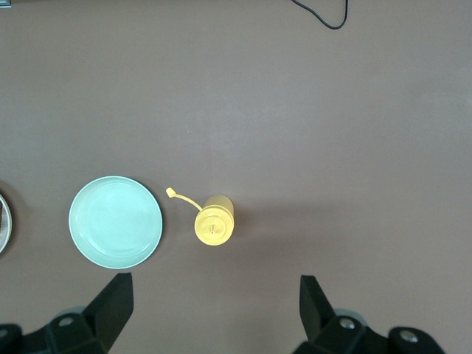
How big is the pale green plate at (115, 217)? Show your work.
True size ≈ 19.7 cm
Edges: (82, 189), (148, 255)
Apparent size = sqrt((148 - 82)^2 + (255 - 189)^2) = 93 px
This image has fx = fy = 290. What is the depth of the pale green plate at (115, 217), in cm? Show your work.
Distance = focal length * true size / apparent size = 290 * 19.7 / 93 = 61.4 cm
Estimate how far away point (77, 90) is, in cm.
59.9
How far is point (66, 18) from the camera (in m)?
0.588
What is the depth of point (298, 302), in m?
0.626
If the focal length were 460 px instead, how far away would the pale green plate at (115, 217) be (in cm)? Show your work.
Distance = focal length * true size / apparent size = 460 * 19.7 / 93 = 97.4 cm
